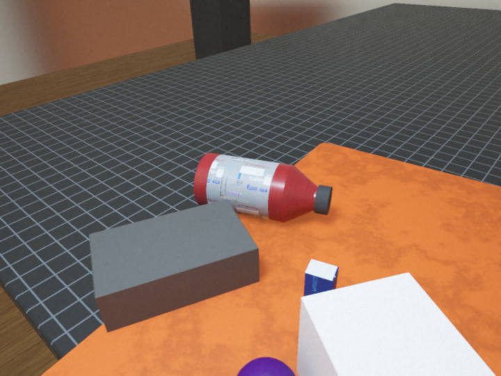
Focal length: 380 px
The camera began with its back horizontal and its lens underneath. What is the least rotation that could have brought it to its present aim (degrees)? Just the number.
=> 57
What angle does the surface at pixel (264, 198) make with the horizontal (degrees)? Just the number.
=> 71
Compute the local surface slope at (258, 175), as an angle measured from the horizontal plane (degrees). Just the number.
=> 30
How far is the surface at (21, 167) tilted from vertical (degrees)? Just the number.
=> 90
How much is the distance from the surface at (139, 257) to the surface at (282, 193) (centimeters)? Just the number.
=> 15
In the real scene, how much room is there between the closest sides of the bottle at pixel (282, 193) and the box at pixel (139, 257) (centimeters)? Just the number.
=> 1
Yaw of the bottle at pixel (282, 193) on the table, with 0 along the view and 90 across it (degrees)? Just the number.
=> 69
